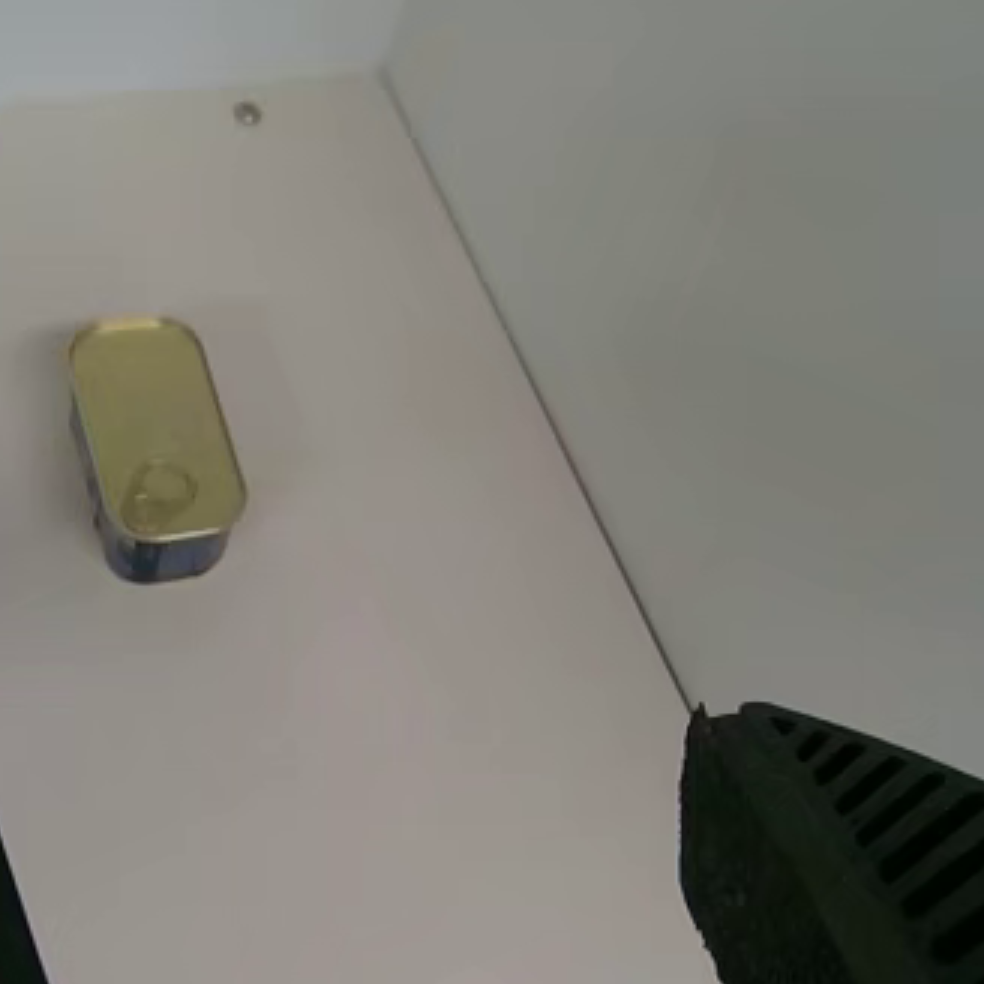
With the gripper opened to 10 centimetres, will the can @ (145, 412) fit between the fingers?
Yes
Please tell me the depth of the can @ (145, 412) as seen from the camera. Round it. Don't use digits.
Forty-seven centimetres
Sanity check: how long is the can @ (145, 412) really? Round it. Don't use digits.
Eleven centimetres
